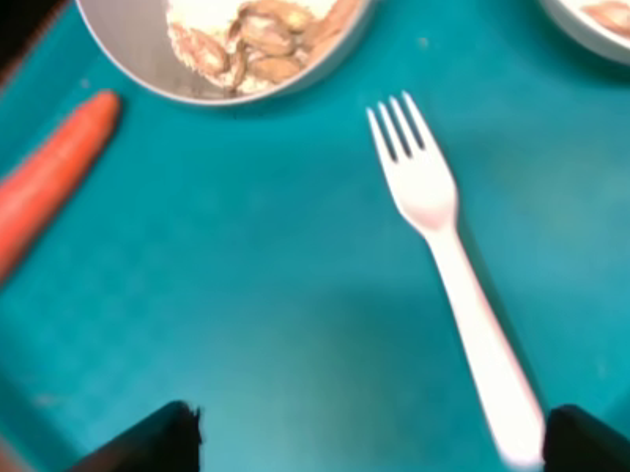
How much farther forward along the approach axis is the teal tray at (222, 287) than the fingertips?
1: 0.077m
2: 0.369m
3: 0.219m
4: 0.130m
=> 4
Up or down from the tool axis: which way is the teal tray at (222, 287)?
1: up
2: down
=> 2
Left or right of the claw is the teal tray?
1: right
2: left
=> 2
